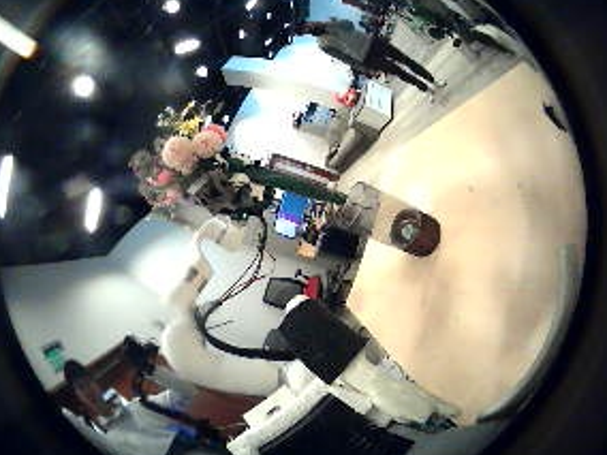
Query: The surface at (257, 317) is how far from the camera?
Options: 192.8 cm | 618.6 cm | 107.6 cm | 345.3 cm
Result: 192.8 cm
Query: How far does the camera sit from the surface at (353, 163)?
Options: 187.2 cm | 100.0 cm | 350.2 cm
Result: 350.2 cm
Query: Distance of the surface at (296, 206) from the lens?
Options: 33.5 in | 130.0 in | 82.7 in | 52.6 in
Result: 82.7 in
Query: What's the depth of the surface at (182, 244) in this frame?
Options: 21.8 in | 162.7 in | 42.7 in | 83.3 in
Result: 83.3 in
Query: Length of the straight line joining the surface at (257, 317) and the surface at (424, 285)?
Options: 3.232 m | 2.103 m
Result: 2.103 m
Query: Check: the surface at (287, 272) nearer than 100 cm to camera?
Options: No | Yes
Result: No
